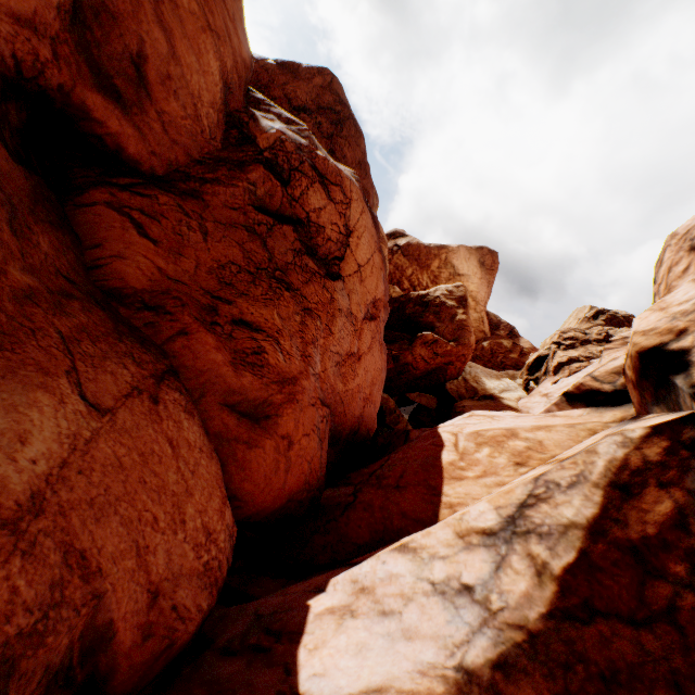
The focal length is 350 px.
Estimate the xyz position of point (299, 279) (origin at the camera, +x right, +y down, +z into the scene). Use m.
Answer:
(-1.70, -2.39, 12.26)

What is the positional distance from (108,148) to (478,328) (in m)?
48.4

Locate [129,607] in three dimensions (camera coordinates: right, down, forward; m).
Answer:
(-2.79, 3.33, 4.45)

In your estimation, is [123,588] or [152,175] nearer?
[123,588]

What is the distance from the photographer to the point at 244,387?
8.00m

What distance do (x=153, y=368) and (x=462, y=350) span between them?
30.5 m

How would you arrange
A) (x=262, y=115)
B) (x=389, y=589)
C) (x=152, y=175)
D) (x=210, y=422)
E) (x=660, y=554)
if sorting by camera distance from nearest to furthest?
(x=660, y=554), (x=389, y=589), (x=210, y=422), (x=152, y=175), (x=262, y=115)

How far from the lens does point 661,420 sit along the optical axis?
5.98 m

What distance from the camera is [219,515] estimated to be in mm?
6492

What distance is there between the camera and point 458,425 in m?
13.0

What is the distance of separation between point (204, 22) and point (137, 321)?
38.6ft

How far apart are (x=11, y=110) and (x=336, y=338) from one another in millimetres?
10280

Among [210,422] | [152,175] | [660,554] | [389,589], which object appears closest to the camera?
[660,554]

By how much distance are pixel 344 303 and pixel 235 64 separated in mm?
10737

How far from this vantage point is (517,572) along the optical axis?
16.8 feet

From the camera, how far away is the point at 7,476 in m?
3.73

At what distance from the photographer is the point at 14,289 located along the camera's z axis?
525cm

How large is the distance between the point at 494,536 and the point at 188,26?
661 inches

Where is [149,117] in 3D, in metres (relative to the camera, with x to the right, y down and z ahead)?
(-5.81, -6.74, 10.20)

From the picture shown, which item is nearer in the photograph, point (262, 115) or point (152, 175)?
point (152, 175)

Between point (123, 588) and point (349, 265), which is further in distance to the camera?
point (349, 265)

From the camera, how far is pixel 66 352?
530cm

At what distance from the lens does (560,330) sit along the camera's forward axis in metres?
36.2
